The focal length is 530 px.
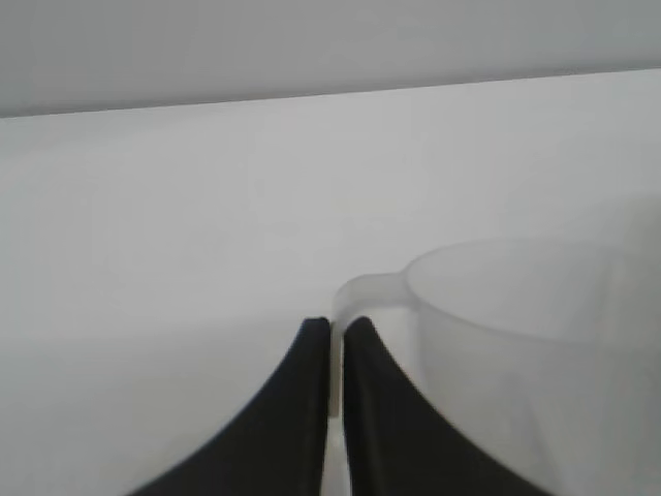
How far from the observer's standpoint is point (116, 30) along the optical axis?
12.93 inches

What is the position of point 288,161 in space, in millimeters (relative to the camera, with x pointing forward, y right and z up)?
(315, -29, 43)

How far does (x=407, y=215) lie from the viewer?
0.277m

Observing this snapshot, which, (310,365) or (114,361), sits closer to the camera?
(310,365)

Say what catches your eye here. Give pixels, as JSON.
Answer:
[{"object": "rice scoop", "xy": [516, 342]}]

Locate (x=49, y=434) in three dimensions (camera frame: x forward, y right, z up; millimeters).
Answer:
(191, -102, -71)

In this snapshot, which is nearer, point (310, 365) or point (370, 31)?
point (310, 365)

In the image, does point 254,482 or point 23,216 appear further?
point 23,216

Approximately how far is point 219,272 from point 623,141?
25.1 centimetres

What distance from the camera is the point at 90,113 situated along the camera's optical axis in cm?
36.1

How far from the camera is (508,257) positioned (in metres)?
0.253

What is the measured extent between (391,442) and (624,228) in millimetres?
237

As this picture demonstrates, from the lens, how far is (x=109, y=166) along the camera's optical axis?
31.5 centimetres

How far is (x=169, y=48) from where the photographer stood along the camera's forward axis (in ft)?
1.118

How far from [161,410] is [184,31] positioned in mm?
237

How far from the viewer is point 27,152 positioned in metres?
0.328

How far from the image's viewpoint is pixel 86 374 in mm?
209

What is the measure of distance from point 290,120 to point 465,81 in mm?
134
